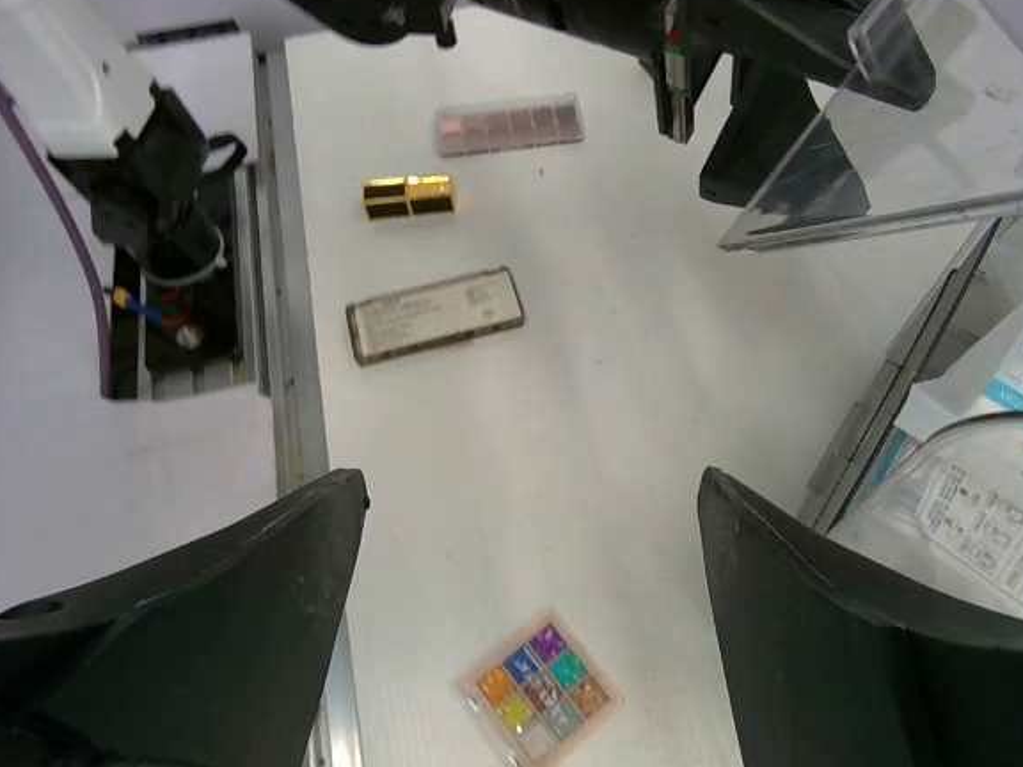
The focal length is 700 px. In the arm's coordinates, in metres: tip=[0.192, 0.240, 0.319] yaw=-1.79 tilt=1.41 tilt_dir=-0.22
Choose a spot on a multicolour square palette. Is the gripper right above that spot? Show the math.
Multicolour square palette: at (542, 693)
Going straight down, the gripper lands at: (540, 692)
Offset right in the picture: about 0.001 m
Offset up in the picture: about -0.001 m
Picture right, in the arm's axes = (cos(yaw), sin(yaw)) = (cos(-1.79), sin(-1.79)) = (-0.217, -0.976)
Picture up, in the arm's axes = (-sin(yaw), cos(yaw)) = (0.976, -0.217)
Move = offset right * picture right + offset up * picture up = 0.001 * (-0.217, -0.976) + (-0.001) * (0.976, -0.217) = (-0.001, -0.001) m
Goal = tip + move = (0.192, 0.240) + (-0.001, -0.001) = (0.191, 0.239) m
Length of the move = sqrt((-0.001)^2 + (-0.001)^2) = 0.001 m
Lined up (within 0.02 m)? 0.001 < 0.02, so yes
